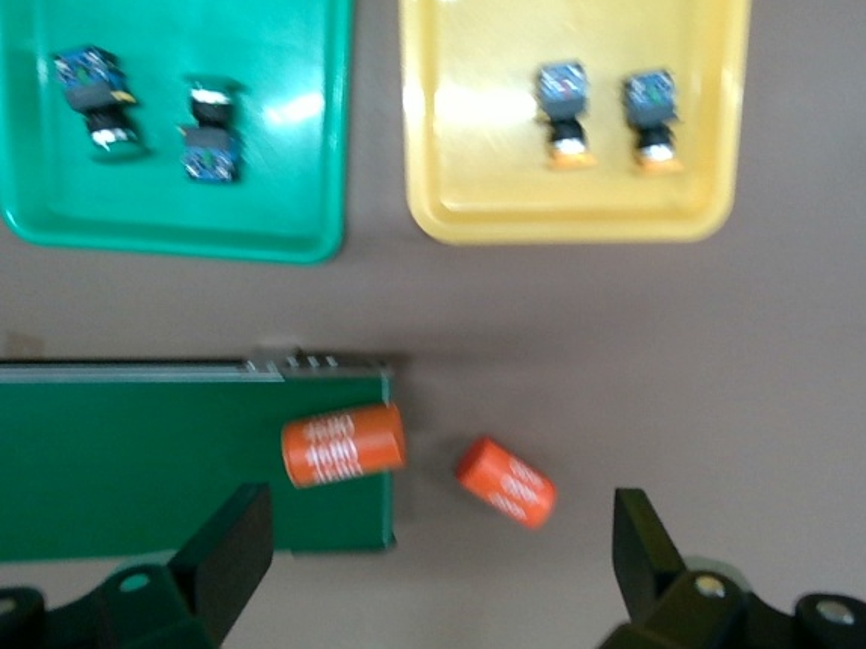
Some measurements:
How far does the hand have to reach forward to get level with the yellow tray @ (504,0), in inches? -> Around 12.8 inches
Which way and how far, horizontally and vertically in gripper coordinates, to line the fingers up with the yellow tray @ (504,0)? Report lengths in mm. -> Right: 28 millimeters, up: 251 millimeters
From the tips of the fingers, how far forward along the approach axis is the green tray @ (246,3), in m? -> Around 0.310 meters
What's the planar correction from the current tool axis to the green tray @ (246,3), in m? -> Left: 0.170 meters, up: 0.244 meters
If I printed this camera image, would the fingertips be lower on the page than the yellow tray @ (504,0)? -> Yes
